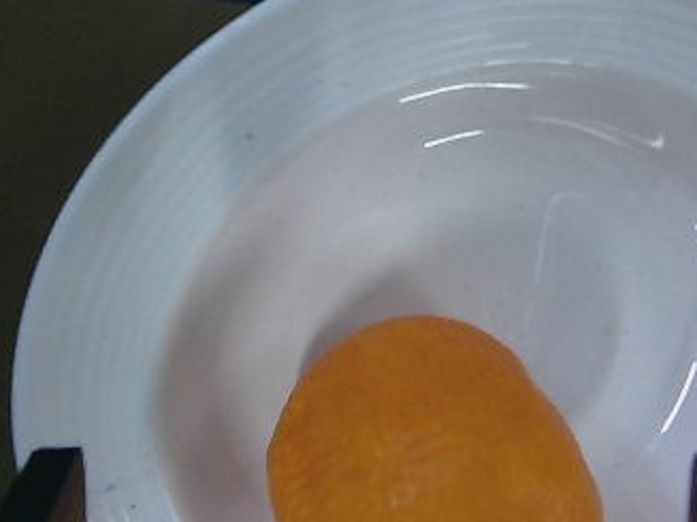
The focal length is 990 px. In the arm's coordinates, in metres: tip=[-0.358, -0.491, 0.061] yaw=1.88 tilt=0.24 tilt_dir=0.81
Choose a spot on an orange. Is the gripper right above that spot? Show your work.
Orange: at (433, 491)
Where the gripper would land: (318, 287)
Error right in the picture ≈ 0.015 m
Error up in the picture ≈ -0.019 m
Picture right, in the arm's axes = (cos(yaw), sin(yaw)) = (cos(1.88), sin(1.88)) = (-0.304, 0.953)
Picture up, in the arm's axes = (-sin(yaw), cos(yaw)) = (-0.953, -0.304)
Move = error right × picture right + error up × picture up = 0.015 × (-0.304, 0.953) + (-0.019) × (-0.953, -0.304) = (0.014, 0.020) m
New position = tip + move = (-0.358, -0.491) + (0.014, 0.020) = (-0.344, -0.471) m
Distance to move = √(0.014² + 0.020²) = 0.024 m
Lined up (within 0.02 m)? 0.024 ≥ 0.02, so no
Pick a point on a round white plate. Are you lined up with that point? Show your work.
Round white plate: at (600, 141)
Where the gripper would land: (318, 287)
Error right in the picture ≈ 0.061 m
Error up in the picture ≈ 0.034 m
Picture right, in the arm's axes = (cos(yaw), sin(yaw)) = (cos(1.88), sin(1.88)) = (-0.304, 0.953)
Picture up, in the arm's axes = (-sin(yaw), cos(yaw)) = (-0.953, -0.304)
Move = error right × picture right + error up × picture up = 0.061 × (-0.304, 0.953) + 0.034 × (-0.953, -0.304) = (-0.051, 0.048) m
New position = tip + move = (-0.358, -0.491) + (-0.051, 0.048) = (-0.409, -0.443) m
Distance to move = √((-0.051)² + 0.048²) = 0.070 m
Lined up (within 0.02 m)? 0.070 ≥ 0.02, so no
